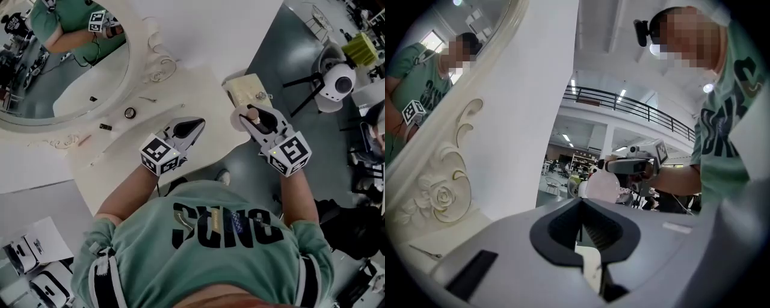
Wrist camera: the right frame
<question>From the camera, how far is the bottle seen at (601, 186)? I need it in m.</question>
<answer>It's 0.190 m away.</answer>
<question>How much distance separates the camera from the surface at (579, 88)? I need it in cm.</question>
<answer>299.8 cm, roughly.</answer>
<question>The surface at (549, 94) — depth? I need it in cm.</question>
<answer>That's 52.4 cm.</answer>
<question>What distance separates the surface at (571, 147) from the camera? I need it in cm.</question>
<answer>629.5 cm or so.</answer>
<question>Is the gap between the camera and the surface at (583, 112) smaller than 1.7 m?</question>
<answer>no</answer>
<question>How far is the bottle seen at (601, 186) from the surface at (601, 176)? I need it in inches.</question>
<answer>I'd say 0.8 in.</answer>
